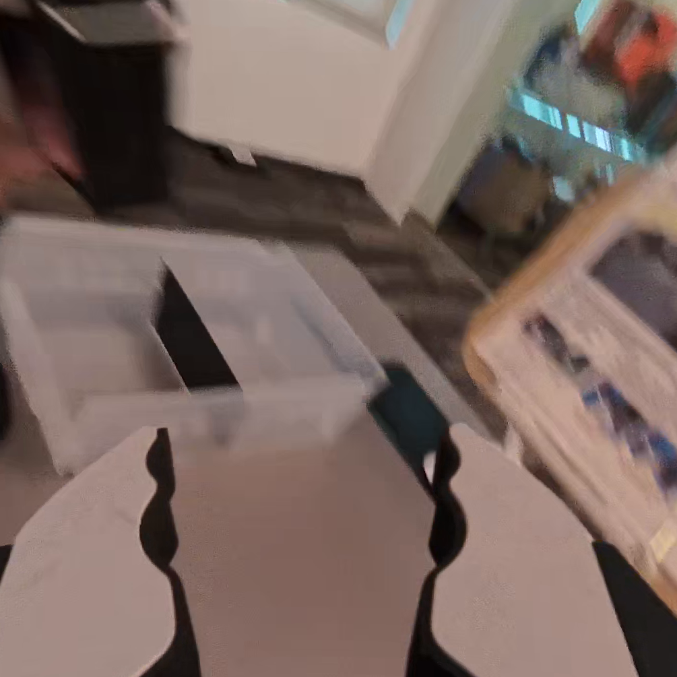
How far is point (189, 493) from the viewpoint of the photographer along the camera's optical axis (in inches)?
17.44

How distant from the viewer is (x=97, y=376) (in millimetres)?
506

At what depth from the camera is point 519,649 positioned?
0.217 feet

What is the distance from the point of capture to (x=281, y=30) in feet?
10.19

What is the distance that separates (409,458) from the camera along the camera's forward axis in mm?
615

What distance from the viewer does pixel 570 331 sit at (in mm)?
516

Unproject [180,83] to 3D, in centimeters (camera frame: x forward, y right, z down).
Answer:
(283.6, -75.2, -112.1)

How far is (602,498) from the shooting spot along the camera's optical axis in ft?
1.46

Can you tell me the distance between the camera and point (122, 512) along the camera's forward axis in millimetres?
90

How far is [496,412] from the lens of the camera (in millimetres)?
2281
